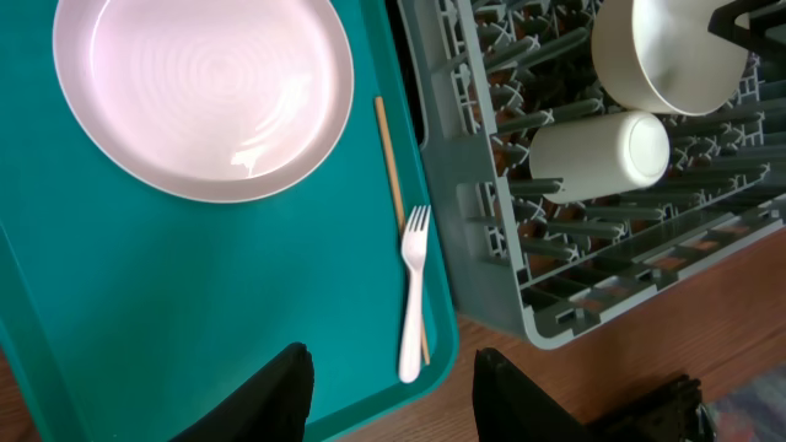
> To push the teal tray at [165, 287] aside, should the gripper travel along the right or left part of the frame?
left
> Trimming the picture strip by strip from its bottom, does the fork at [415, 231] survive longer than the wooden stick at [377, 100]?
no
